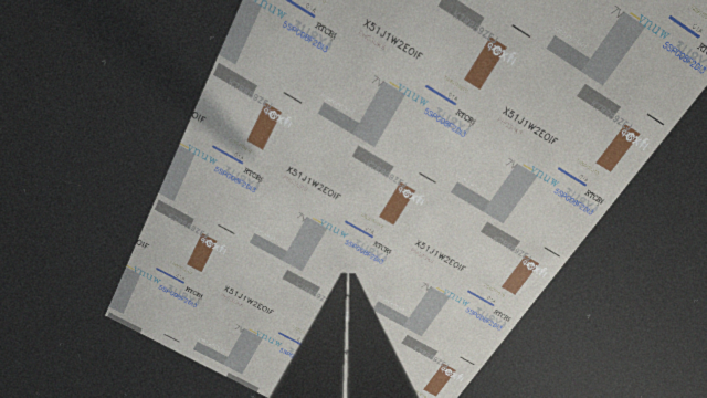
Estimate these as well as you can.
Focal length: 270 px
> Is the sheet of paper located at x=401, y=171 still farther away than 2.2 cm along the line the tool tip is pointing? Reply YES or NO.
YES
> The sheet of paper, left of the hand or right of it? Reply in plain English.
Right!
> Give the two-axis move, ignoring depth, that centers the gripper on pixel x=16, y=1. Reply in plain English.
Correction is 16.1 cm left and 12.3 cm up.
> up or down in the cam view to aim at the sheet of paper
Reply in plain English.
Up in the wrist-cam view.
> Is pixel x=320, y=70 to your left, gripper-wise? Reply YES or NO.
YES
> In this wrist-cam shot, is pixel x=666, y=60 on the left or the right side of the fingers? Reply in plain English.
Hmm, right.
